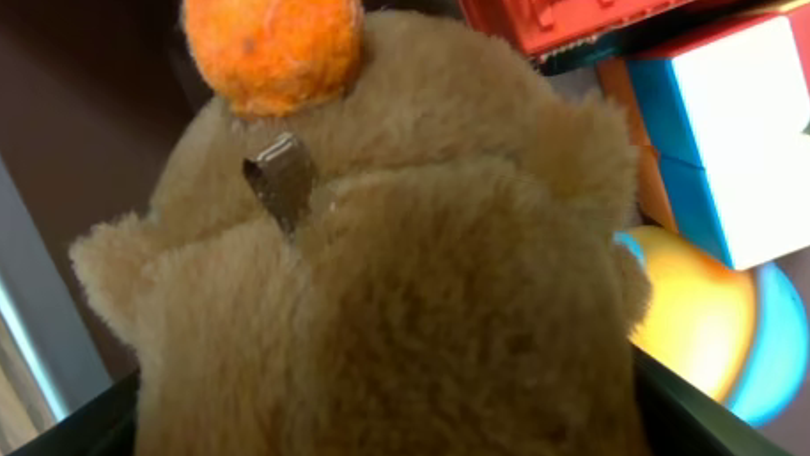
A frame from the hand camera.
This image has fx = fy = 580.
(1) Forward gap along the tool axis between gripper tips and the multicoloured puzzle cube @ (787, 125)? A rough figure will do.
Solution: Something like 4 centimeters.
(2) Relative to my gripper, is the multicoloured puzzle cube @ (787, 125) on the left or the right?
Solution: The multicoloured puzzle cube @ (787, 125)? right.
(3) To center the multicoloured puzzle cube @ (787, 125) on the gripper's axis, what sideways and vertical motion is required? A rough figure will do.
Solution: The gripper should go 7 centimeters right and 3 centimeters up.
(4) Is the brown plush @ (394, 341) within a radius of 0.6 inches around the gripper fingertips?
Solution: No.
